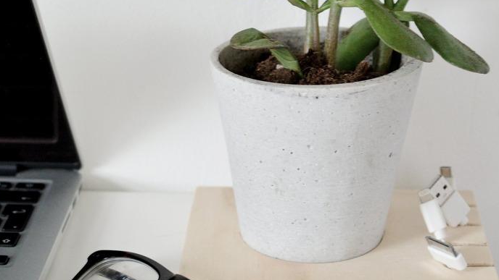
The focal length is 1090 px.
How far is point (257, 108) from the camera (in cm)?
63.0
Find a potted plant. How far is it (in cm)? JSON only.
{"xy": [331, 74], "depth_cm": 65.3}
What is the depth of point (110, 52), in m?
0.77
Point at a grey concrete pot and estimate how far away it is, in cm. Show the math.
Pixel: (312, 156)
Edges: (275, 31), (342, 260)
Size in the image = sqrt((342 - 275)^2 + (260 - 31)^2) = 239 px
Real size: about 14.2 cm
Distance = focal length * real size / size in the image = 1090 * 14.2 / 239 = 64.8 cm
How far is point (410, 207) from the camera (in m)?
0.75
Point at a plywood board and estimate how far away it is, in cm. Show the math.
Pixel: (341, 279)
Edges: (183, 251), (497, 274)
Size in the image = sqrt((497 - 183)^2 + (274 - 251)^2) = 315 px
Real size: about 19.5 cm
Distance = focal length * real size / size in the image = 1090 * 19.5 / 315 = 67.5 cm
